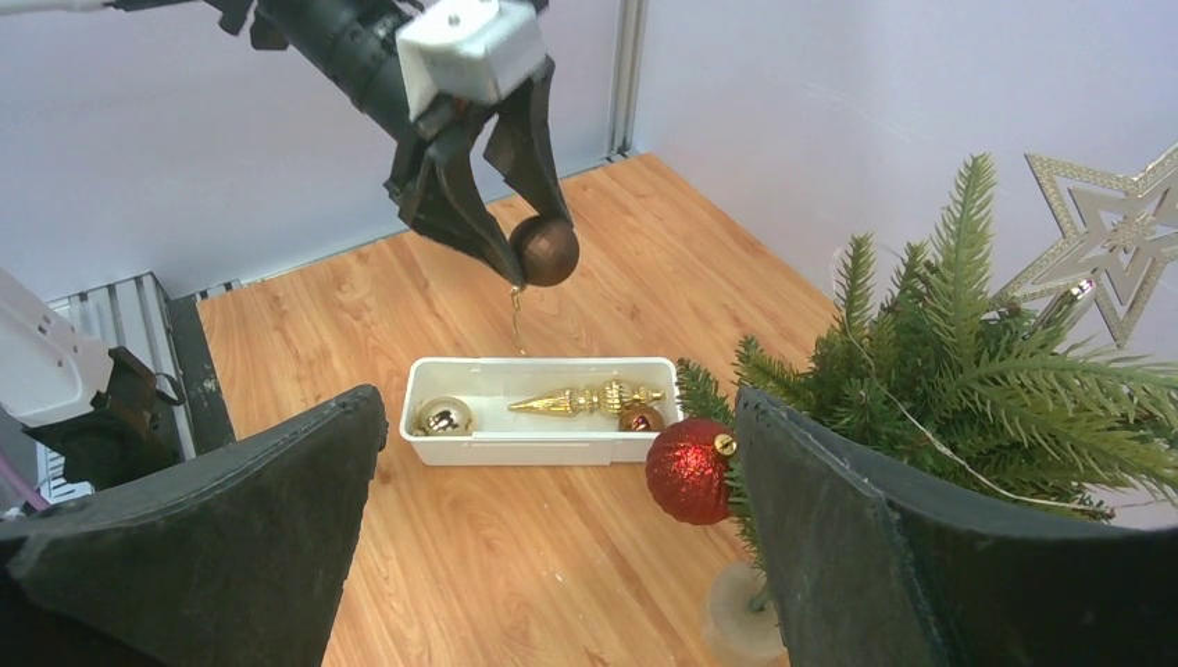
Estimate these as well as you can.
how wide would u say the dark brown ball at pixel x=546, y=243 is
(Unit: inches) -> 1.5 inches.
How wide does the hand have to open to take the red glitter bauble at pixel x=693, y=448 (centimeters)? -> 4.2 centimeters.
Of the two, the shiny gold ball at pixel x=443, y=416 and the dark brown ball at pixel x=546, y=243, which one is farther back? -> The shiny gold ball.
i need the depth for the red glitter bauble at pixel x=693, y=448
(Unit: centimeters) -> 31.2 centimeters.
